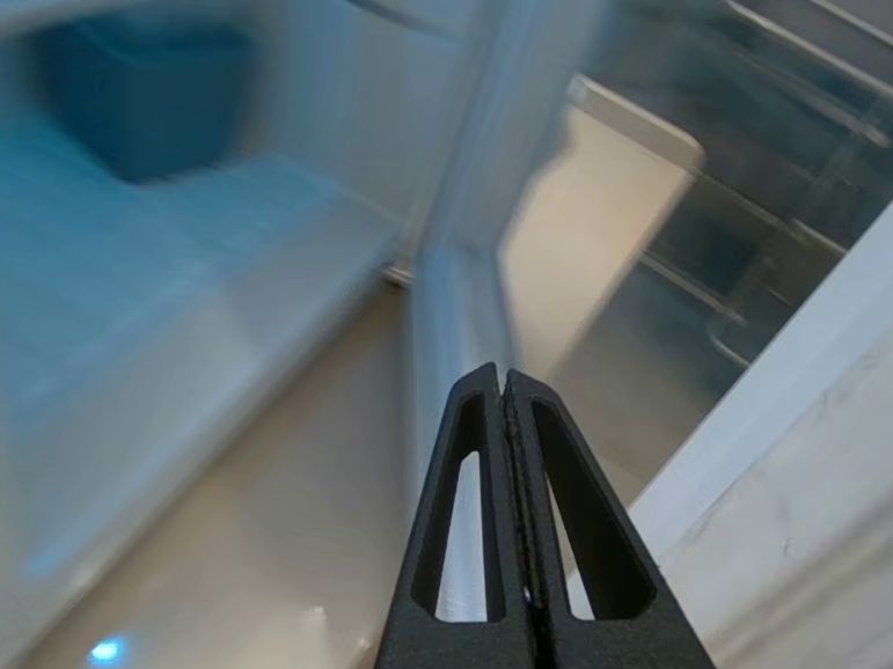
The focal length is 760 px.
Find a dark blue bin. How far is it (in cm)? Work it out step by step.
Pixel: (151, 98)
Opposite edges: (39, 97), (246, 97)
Size in pixels = 246 - 39 = 207 px
Actual size ~ 10.9 cm
Depth = focal length * actual size / size in pixels = 760 * 10.9 / 207 = 40.0 cm
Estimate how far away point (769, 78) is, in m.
1.465
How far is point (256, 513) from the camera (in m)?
0.381
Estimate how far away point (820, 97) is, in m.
1.436
